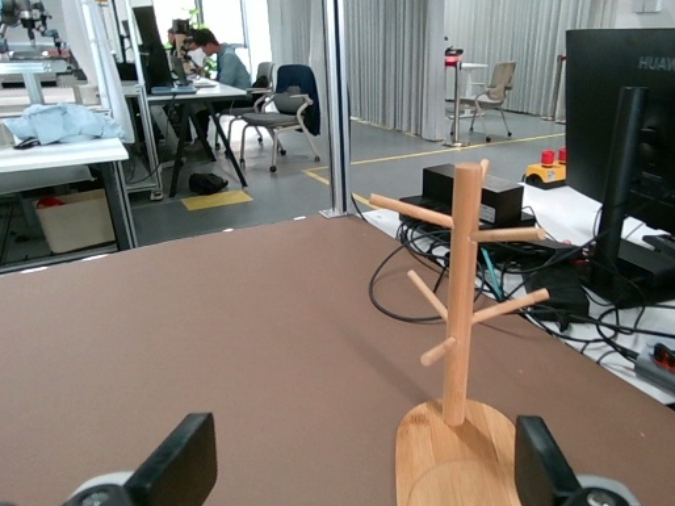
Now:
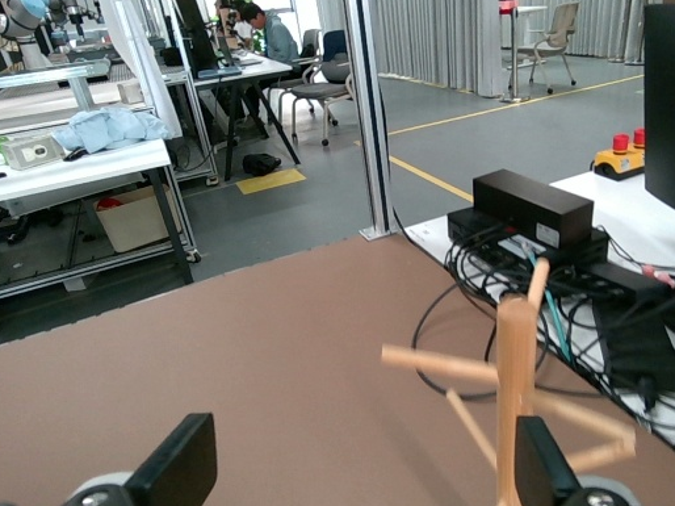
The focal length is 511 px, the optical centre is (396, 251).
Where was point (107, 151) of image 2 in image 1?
[60, 144]
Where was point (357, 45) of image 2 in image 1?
[332, 40]
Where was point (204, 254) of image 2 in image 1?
hidden
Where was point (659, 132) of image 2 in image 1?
[577, 131]
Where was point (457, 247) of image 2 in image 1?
[407, 224]
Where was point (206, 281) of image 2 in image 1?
[176, 241]
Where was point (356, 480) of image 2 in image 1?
[323, 370]
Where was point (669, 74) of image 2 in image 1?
[583, 84]
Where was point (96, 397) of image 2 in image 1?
[75, 317]
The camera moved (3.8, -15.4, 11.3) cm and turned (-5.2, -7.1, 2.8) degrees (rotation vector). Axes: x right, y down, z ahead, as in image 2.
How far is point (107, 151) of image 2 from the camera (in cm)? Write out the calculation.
Match in image 1: (60, 144)
Lens distortion: small
With the camera's turn undone = (60, 144) rotated by (5.2, 7.1, -2.8) degrees = (133, 118)
Parallax in y = 118 - 151 = -33 px
Pixels from centre = 118 - 251 = -133 px
Depth = (focal length * move down - pixels from centre * move ahead) / parallax = (511 * (-15.4) - (-133) * 11.3) / (-33) = (-7869.4 - (-1502.9)) / (-33) = -6366.5 / (-33) = 192.9 cm
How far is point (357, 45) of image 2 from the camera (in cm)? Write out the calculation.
Match in image 1: (332, 40)
Lens distortion: small
With the camera's turn undone = (332, 40) rotated by (5.2, 7.1, -2.8) degrees = (383, -12)
Parallax in y = -12 - 45 = -57 px
Pixels from centre = -12 - 251 = -263 px
Depth = (focal length * move down - pixels from centre * move ahead) / parallax = (511 * (-15.4) - (-263) * 11.3) / (-57) = (-7869.4 - (-2971.9)) / (-57) = -4897.5 / (-57) = 85.9 cm
